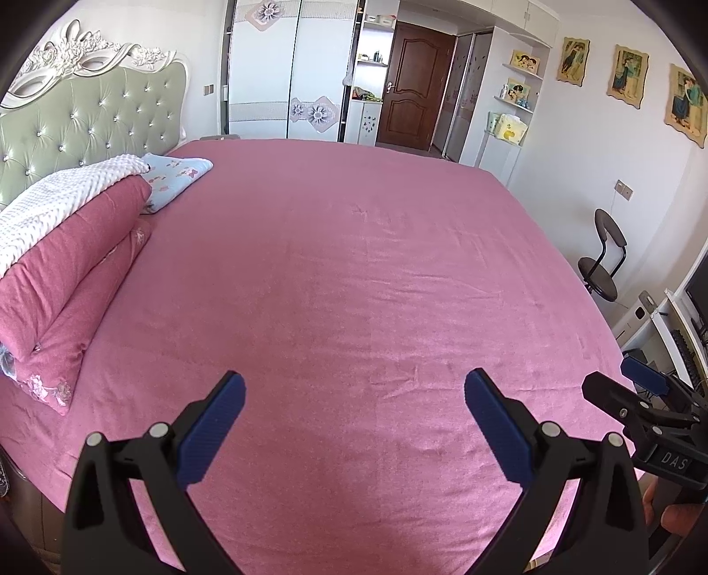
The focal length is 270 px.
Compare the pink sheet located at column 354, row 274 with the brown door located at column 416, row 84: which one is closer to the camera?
the pink sheet

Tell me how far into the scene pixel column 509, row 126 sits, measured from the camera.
about 2105 mm

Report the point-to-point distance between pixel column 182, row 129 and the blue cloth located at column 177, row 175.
about 795 mm

